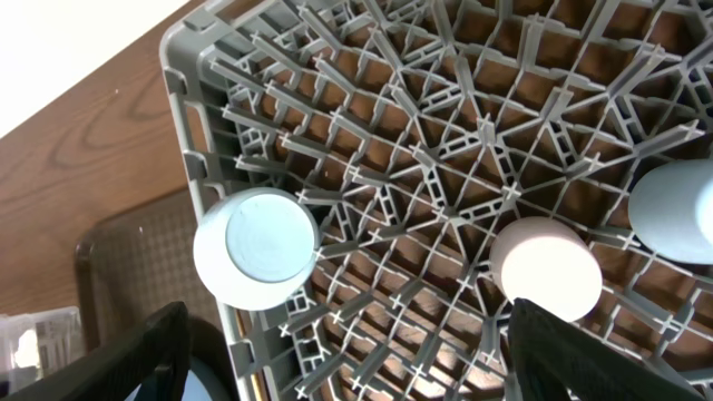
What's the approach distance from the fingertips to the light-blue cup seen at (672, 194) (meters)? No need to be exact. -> 0.14 m more.
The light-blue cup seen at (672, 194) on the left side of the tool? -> No
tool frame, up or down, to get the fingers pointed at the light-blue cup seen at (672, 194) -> Go down.
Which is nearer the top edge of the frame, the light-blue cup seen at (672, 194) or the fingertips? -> The light-blue cup seen at (672, 194) is nearer the top of the frame than the fingertips.
